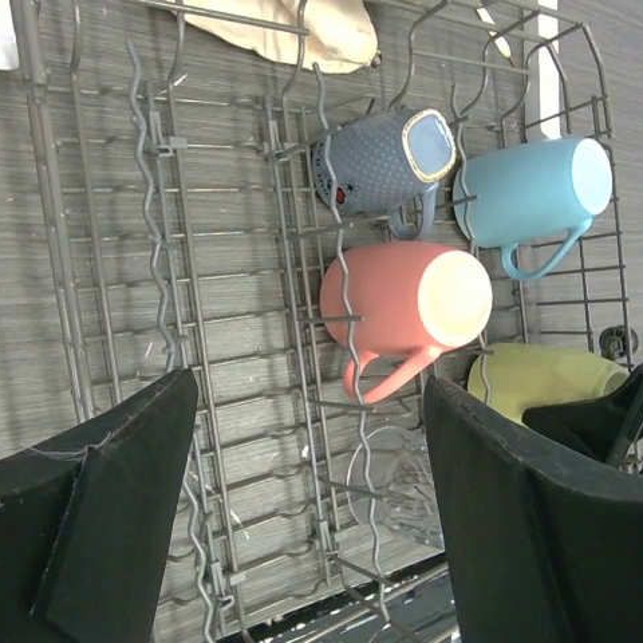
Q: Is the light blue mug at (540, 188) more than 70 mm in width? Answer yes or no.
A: yes
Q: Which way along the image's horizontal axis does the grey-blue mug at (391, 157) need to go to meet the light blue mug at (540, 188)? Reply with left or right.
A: right
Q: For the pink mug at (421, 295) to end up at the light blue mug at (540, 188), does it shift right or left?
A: right
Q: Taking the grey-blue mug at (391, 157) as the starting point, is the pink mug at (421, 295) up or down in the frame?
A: down
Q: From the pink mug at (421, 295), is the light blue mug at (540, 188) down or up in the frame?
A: up
